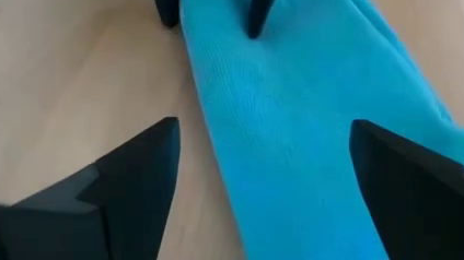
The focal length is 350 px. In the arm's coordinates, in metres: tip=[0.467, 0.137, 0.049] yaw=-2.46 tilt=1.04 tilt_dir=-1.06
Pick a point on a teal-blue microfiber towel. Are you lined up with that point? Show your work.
Teal-blue microfiber towel: pixel (326, 73)
Spot straight below the gripper: (230, 187)
Offset right in the image ≈ 0.045 m
Offset up in the image ≈ 0.057 m
Image right, in the arm's axes = (cos(yaw), sin(yaw)) = (cos(-2.46), sin(-2.46)) = (-0.777, -0.630)
Image up, in the arm's axes = (-sin(yaw), cos(yaw)) = (0.630, -0.777)
Move = offset right × image right + offset up × image up = 0.045 × (-0.777, -0.630) + 0.057 × (0.630, -0.777) = (0.001, -0.073) m
Goal = tip + move = (0.467, 0.137) + (0.001, -0.073) = (0.468, 0.064) m
Length of the move = √(0.001² + (-0.073)²) = 0.073 m
Lined up (within 0.02 m)? 0.073 ≥ 0.02, so no
